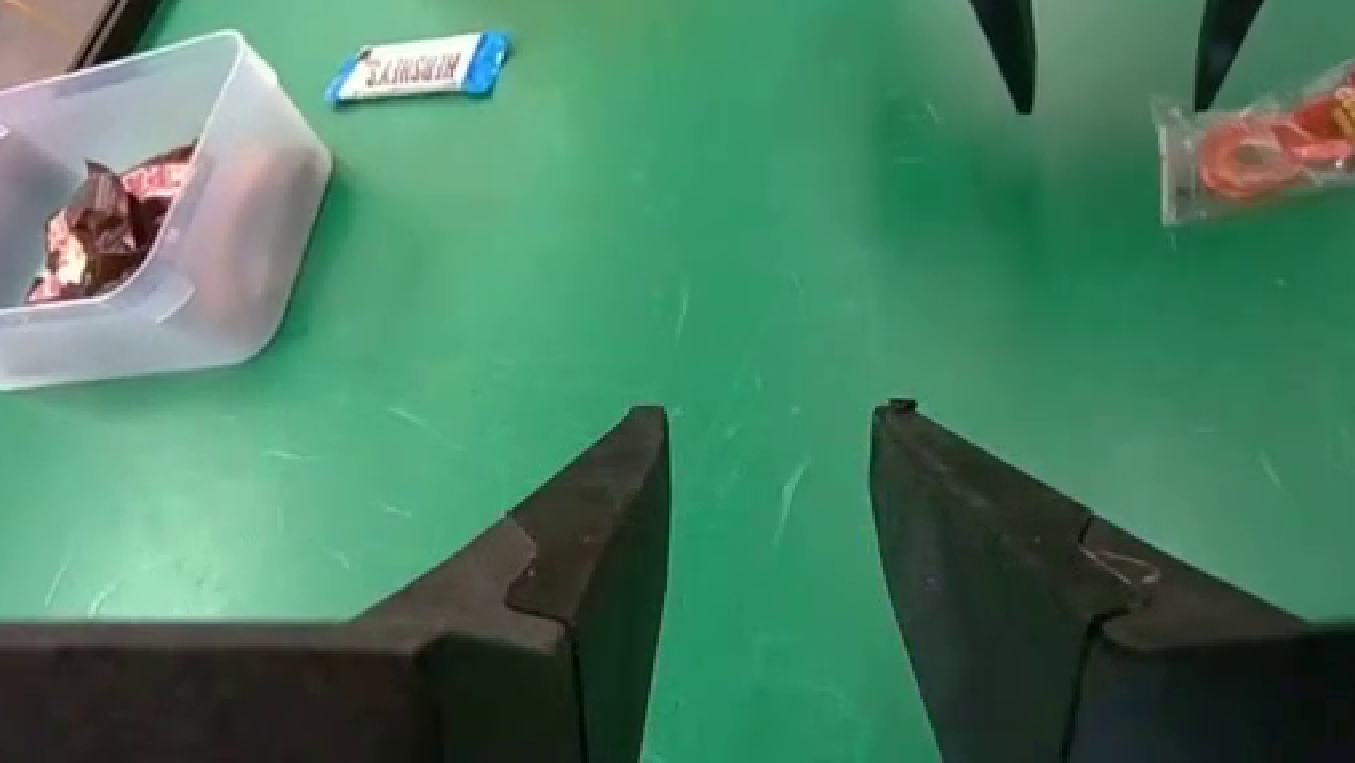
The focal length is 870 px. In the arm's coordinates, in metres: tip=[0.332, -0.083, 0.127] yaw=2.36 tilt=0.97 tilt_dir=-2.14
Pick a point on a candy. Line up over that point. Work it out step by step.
Candy: at (452, 65)
Spot straight below the gripper: (892, 647)
Offset right in the image ≈ -0.160 m
Offset up in the image ≈ 0.250 m
Image right, in the arm's axes = (cos(yaw), sin(yaw)) = (cos(2.36), sin(2.36)) = (-0.710, 0.704)
Image up, in the arm's axes = (-sin(yaw), cos(yaw)) = (-0.704, -0.710)
Move = offset right × image right + offset up × image up = -0.160 × (-0.710, 0.704) + 0.250 × (-0.704, -0.710) = (-0.062, -0.290) m
Target = tip + move = (0.332, -0.083) + (-0.062, -0.290) = (0.270, -0.373) m
Length of the move = √((-0.062)² + (-0.290)²) = 0.297 m
Lined up before moving (within 0.02 m)? 0.297 ≥ 0.02, so no
